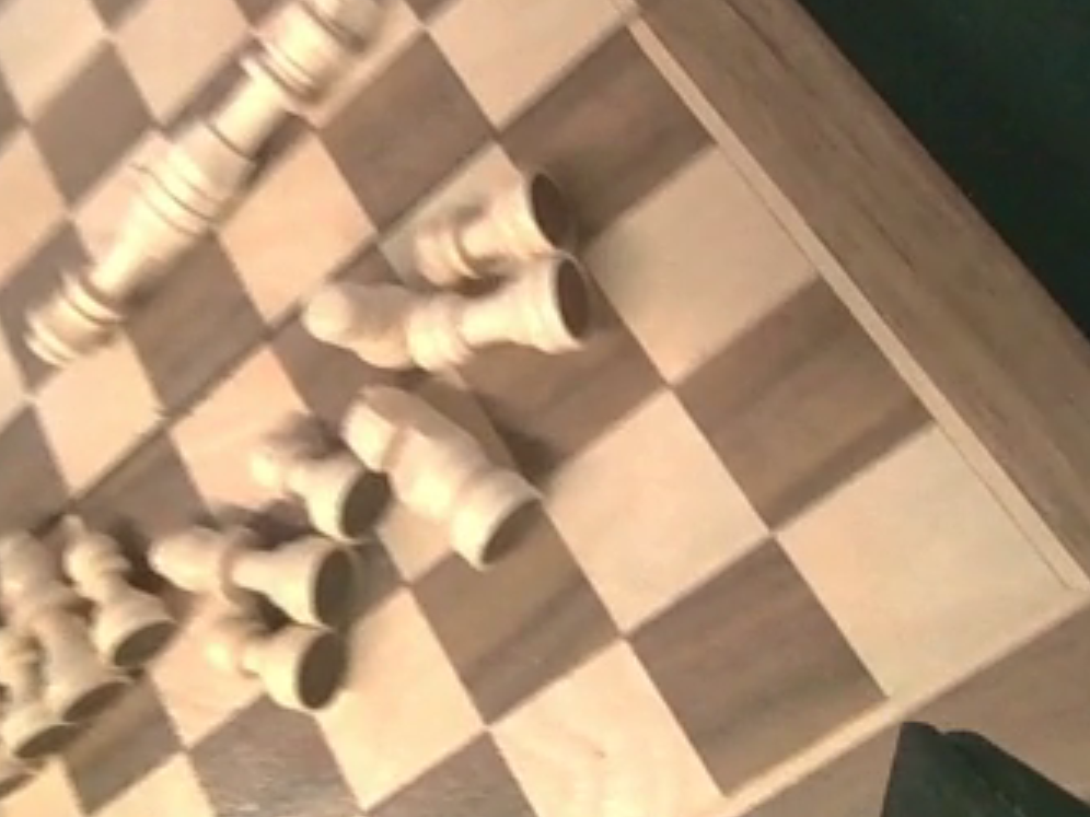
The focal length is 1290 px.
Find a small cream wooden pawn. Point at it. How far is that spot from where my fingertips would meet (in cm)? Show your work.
Where the fingertips would meet: pixel (441, 805), depth ~ 9.6 cm
Small cream wooden pawn: pixel (441, 477), depth ~ 22.3 cm
Forward = object depth - fingertip depth = 22.3 - 9.6 = 12.7 cm
Right of the fingertips ~ 0.4 cm
Down from the fingertips ~ -1.3 cm
Total distance = sqrt(forward**2 + right**2 + down**2) = sqrt(12.7**2 + 0.4**2 + (-1.3)**2) = 12.8 cm
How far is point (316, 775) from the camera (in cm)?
24.2
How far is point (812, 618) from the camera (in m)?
0.201
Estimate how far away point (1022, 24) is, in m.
0.219
